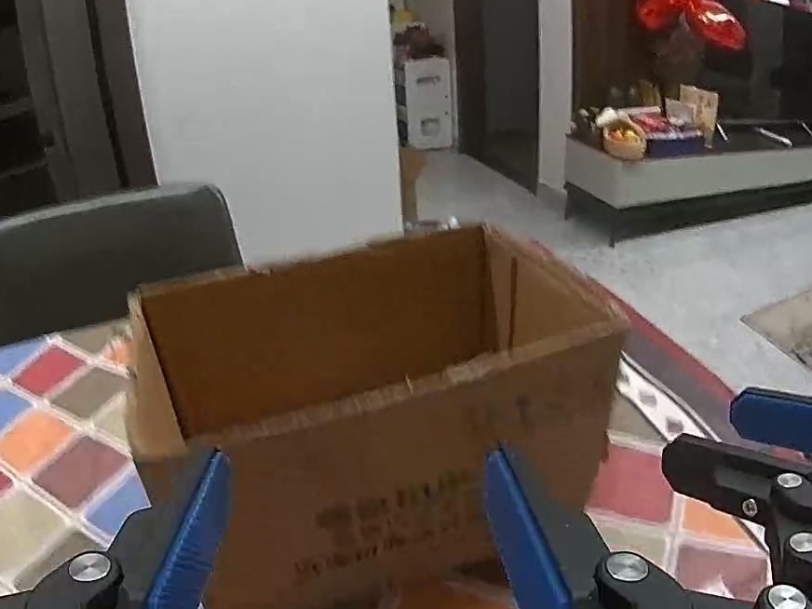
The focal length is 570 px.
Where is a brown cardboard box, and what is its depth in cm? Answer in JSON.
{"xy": [330, 361], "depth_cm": 37.6}
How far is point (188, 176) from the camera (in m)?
1.273
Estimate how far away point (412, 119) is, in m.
3.434
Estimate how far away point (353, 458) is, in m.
0.228
